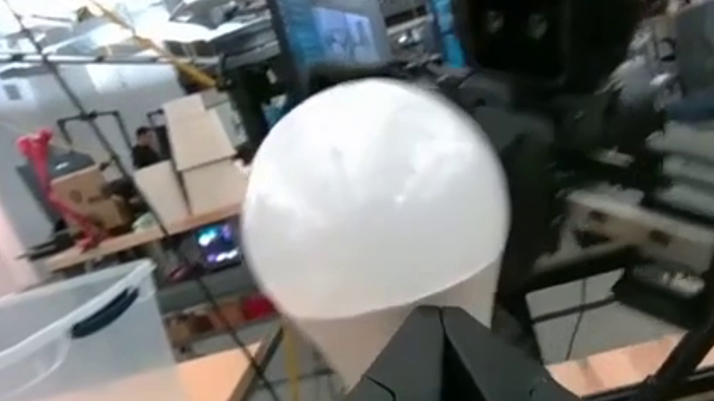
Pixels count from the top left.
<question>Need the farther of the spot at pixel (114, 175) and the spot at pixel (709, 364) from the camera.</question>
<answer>the spot at pixel (114, 175)</answer>
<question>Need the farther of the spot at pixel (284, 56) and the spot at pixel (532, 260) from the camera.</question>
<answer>the spot at pixel (284, 56)</answer>
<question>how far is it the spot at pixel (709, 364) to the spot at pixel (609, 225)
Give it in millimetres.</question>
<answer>529mm</answer>
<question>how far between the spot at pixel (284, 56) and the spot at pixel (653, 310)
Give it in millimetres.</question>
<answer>710mm</answer>
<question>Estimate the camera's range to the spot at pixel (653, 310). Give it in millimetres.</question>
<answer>199mm</answer>
